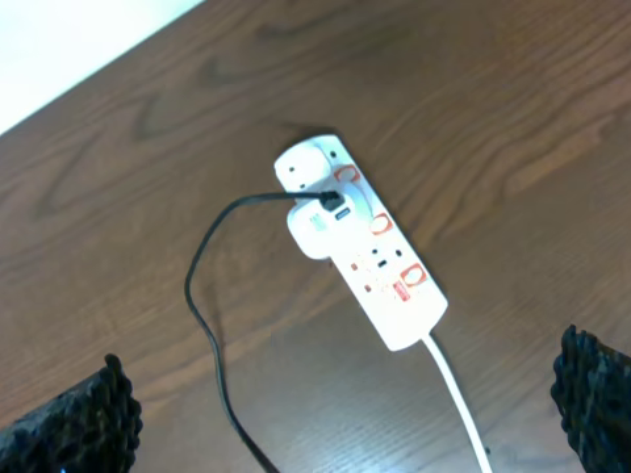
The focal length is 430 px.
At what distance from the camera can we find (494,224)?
1.273ft

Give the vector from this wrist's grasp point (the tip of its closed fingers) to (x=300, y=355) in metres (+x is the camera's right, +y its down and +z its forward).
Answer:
(-0.017, 0.078, 0.308)

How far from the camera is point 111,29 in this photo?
44.5cm

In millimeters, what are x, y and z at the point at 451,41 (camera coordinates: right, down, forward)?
(135, -194, 416)

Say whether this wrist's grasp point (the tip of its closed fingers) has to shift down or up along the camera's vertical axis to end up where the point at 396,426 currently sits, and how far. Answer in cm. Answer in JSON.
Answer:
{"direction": "down", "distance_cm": 13.7}

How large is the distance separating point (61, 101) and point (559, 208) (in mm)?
531

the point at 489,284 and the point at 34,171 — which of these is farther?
the point at 34,171

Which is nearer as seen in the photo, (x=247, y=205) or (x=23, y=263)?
(x=247, y=205)

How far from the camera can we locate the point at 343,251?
38.2 cm

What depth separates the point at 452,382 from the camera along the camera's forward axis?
376 mm

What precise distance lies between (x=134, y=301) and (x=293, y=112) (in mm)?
251

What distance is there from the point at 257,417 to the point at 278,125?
285 mm

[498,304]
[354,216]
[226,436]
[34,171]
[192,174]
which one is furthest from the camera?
[34,171]

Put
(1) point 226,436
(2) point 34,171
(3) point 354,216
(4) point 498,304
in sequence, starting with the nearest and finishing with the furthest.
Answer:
(3) point 354,216, (4) point 498,304, (1) point 226,436, (2) point 34,171

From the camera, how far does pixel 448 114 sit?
407mm

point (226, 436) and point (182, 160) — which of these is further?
point (182, 160)

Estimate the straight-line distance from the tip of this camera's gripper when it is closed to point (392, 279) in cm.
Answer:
28.5

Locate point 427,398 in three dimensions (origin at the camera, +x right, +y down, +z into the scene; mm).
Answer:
(101, 146, 380)

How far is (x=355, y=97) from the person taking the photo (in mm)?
425

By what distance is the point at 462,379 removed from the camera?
377 mm

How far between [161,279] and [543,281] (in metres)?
0.366

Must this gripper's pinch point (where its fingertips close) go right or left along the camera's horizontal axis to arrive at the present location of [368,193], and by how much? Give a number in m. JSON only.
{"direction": "right", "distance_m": 0.046}

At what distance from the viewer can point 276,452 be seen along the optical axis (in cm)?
39.6

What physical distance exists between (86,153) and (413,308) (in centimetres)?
38.1

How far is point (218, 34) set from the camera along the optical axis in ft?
1.505

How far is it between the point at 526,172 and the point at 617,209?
8.5cm

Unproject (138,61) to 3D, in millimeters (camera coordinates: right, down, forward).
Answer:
(-194, -193, 471)
